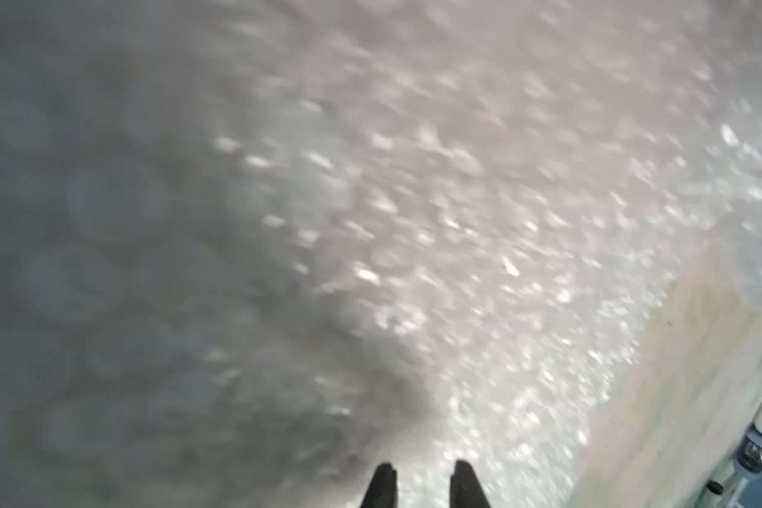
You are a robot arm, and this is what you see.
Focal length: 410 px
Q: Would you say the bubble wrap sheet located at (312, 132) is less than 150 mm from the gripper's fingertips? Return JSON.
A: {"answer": true}
